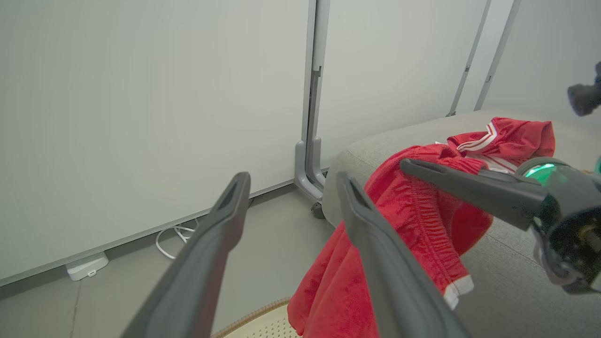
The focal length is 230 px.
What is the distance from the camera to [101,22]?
1.384 ft

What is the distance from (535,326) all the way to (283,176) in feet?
2.392

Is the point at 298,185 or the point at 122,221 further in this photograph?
the point at 298,185

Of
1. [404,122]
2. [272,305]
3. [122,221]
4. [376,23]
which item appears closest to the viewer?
[272,305]

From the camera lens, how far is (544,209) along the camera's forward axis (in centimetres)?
11.1

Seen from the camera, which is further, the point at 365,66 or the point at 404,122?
the point at 404,122

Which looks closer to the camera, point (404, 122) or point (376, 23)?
point (376, 23)

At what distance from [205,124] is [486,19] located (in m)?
1.450

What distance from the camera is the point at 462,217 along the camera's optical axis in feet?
0.537

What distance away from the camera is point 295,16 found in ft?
2.102

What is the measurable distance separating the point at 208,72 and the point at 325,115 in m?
0.442

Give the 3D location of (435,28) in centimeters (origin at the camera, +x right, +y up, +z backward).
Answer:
(59.1, 59.3, -98.7)

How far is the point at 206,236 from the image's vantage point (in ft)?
0.233

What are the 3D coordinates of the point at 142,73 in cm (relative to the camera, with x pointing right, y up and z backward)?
(-35.5, 20.0, -49.7)

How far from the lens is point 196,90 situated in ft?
1.897

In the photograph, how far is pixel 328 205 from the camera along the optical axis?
662 millimetres

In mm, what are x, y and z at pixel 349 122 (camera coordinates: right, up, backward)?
(203, 168, -960)

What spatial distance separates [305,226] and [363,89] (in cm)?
58.1

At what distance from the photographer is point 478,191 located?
130 millimetres

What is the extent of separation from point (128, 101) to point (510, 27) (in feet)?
5.192

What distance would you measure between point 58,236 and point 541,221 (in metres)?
0.849

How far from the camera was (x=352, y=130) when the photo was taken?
99.5 centimetres

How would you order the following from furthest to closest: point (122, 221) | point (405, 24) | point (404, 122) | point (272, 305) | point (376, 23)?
point (404, 122), point (405, 24), point (376, 23), point (122, 221), point (272, 305)
